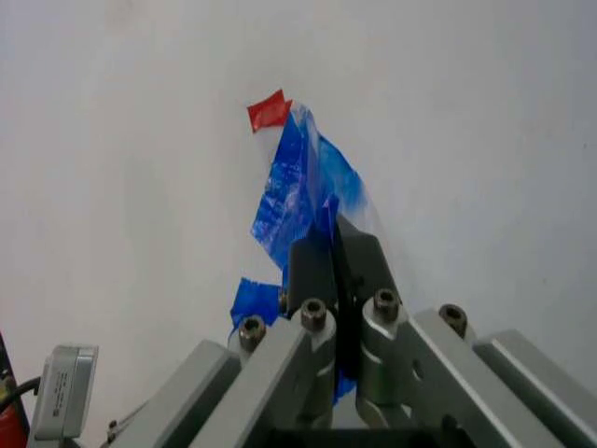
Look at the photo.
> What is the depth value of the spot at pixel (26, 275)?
Estimated at 68.2 centimeters.
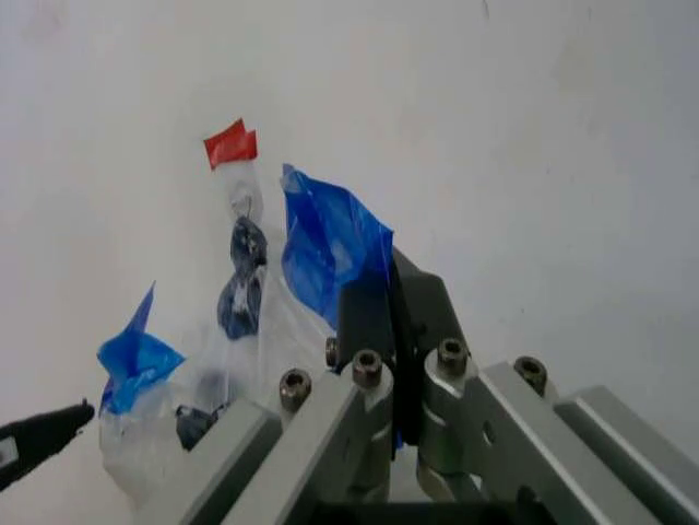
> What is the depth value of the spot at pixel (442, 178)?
Estimated at 37.9 centimeters.
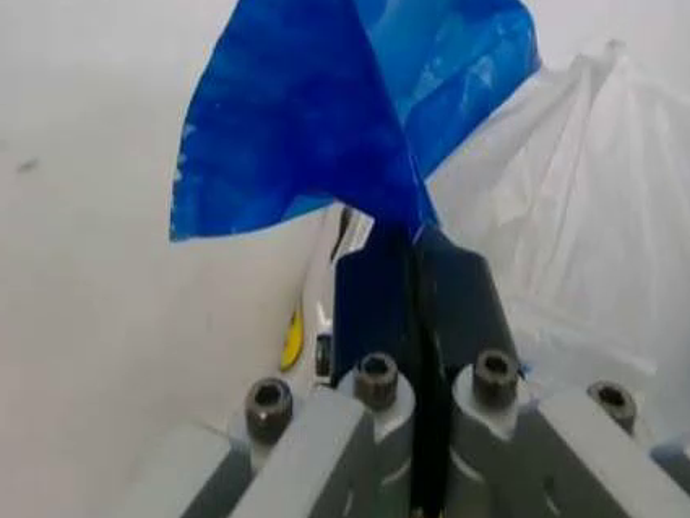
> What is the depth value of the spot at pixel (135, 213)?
Estimated at 38.0 centimeters.
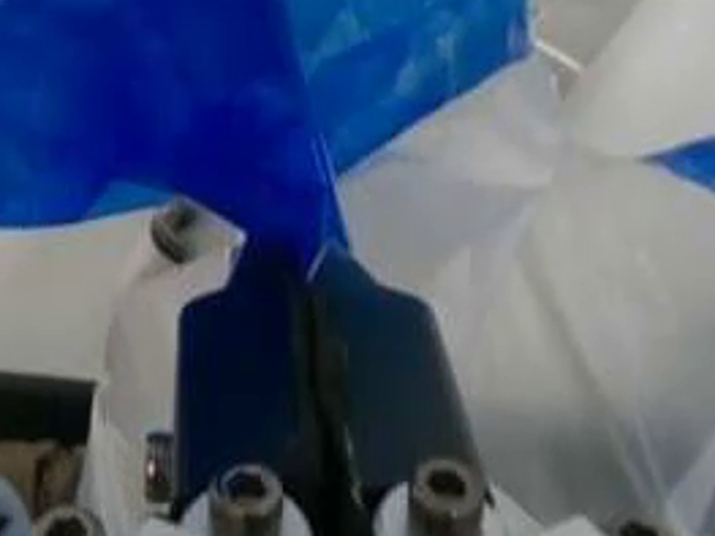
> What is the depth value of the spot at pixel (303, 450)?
Estimated at 10.3 centimeters.
